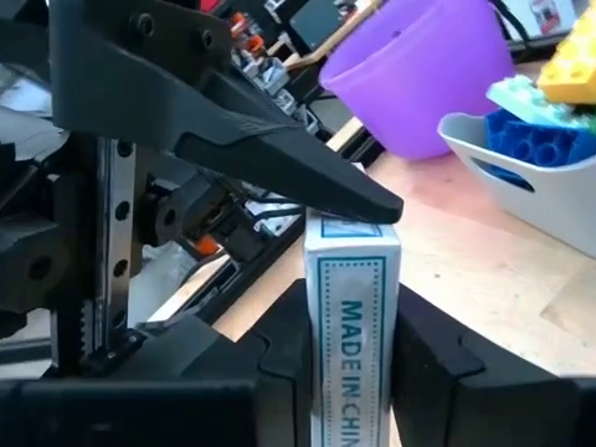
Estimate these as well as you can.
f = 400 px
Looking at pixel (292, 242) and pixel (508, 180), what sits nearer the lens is pixel (508, 180).
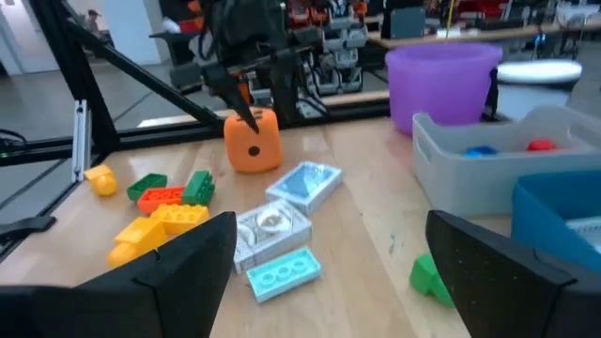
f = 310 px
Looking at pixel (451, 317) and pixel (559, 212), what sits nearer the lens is pixel (451, 317).
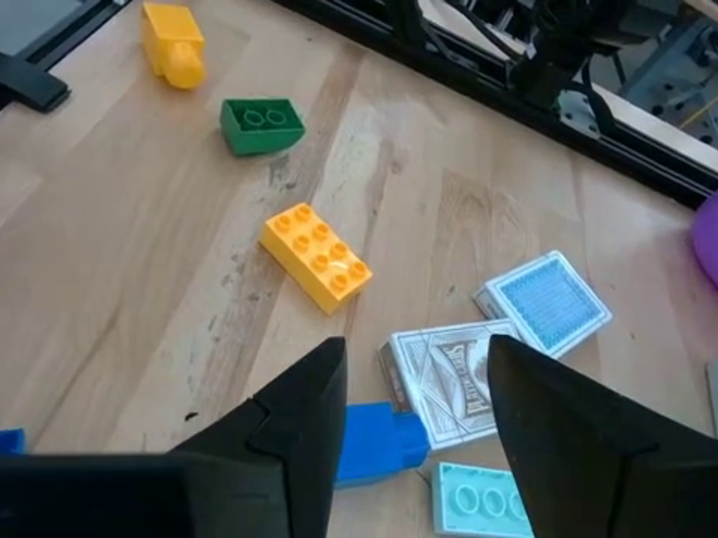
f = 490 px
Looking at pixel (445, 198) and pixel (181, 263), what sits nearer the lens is pixel (181, 263).
